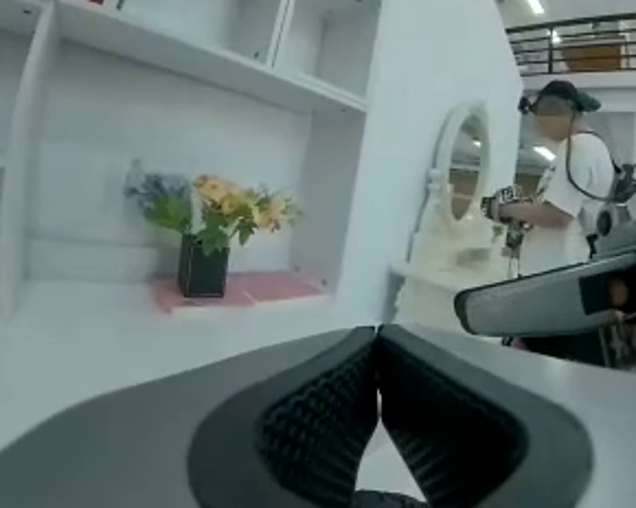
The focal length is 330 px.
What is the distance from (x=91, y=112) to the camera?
0.63 meters

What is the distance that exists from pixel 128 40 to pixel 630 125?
4.59 meters

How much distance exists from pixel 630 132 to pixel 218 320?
4470 millimetres

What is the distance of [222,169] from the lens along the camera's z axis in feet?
2.80

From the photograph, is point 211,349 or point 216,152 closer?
point 211,349

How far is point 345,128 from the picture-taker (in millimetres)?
857

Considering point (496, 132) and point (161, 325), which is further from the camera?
point (496, 132)

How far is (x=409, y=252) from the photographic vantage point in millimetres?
1484

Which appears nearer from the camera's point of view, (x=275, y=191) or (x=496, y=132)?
(x=275, y=191)

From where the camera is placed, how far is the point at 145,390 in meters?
0.08

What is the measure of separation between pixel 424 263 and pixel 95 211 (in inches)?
48.85

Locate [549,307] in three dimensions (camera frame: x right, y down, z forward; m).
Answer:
(0.116, 0.033, 0.148)

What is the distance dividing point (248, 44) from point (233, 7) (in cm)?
18.9

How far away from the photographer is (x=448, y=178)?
1441 millimetres

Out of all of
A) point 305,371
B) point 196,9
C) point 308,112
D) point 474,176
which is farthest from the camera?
point 474,176

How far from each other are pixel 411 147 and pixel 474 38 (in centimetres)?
89.1

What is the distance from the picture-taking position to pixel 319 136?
0.94 metres

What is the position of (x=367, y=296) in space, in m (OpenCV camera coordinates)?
(0.200, 0.180, 1.383)

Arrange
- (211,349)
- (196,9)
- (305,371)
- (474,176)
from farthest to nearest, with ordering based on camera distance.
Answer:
(474,176) > (196,9) > (211,349) > (305,371)

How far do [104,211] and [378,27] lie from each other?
0.83m

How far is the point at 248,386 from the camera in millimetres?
83

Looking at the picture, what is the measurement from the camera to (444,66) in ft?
4.33

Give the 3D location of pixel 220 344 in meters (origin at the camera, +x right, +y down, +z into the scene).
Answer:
(-0.173, 0.164, 0.602)
